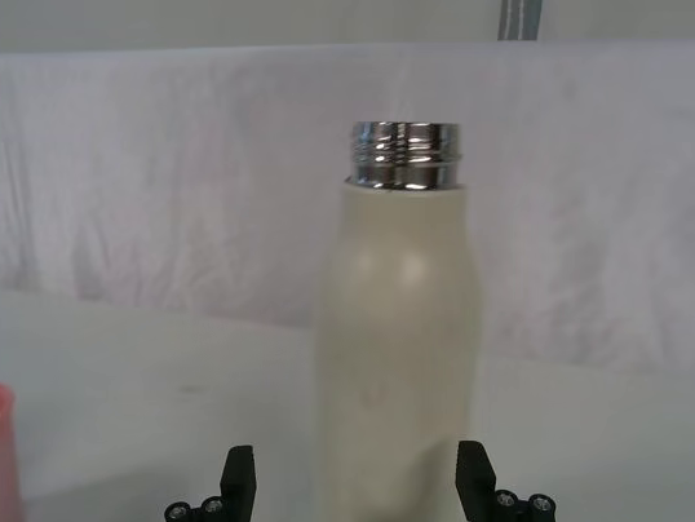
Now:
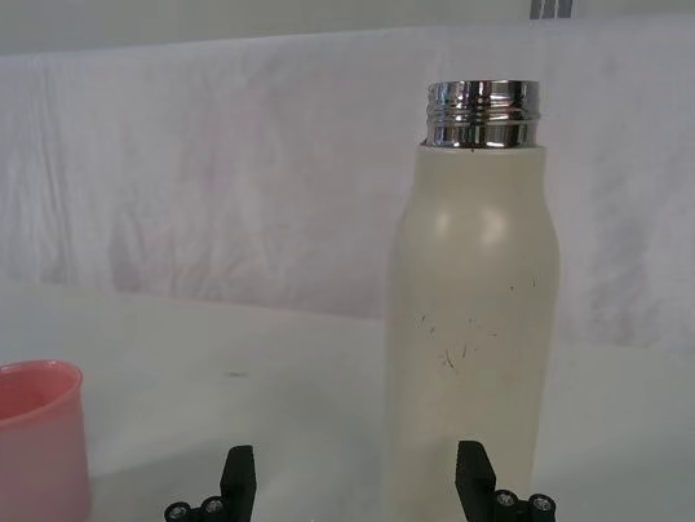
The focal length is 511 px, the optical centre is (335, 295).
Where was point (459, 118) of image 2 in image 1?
[381, 158]
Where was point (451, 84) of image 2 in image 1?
[373, 124]
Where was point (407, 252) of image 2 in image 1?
[331, 289]
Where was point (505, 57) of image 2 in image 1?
[467, 77]
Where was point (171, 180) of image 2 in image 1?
[135, 188]
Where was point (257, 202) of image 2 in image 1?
[222, 212]
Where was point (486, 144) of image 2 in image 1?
[406, 185]
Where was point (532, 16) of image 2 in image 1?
[499, 32]
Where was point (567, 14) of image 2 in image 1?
[533, 34]
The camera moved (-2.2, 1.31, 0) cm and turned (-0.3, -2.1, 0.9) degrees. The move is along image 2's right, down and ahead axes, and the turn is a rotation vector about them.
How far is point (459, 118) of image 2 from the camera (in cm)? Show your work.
Same point in image 1: (381, 158)
Lens distortion: small
With the camera's turn undone = (381, 158) rotated by (0.3, 2.1, -0.9) degrees = (398, 154)
Parallax in x = 398 − 459 = -61 px
Pixels from centre = 398 − 335 = 63 px
Depth = (focal length × move right − pixels from centre × move ahead) ÷ parallax = (511 × (-2.2) − 63 × 0) ÷ (-61) = (-1124.2 − 0) ÷ (-61) = -1124.2 ÷ (-61) = 18.4 cm
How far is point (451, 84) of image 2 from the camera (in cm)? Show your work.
Same point in image 1: (373, 124)
Lens distortion: small
With the camera's turn undone = (373, 124) rotated by (0.3, 2.1, -0.9) degrees = (389, 120)
Parallax in x = 389 − 451 = -62 px
Pixels from centre = 389 − 335 = 54 px
Depth = (focal length × move right − pixels from centre × move ahead) ÷ parallax = (511 × (-2.2) − 54 × 0) ÷ (-62) = (-1124.2 − 0) ÷ (-62) = -1124.2 ÷ (-62) = 18.1 cm
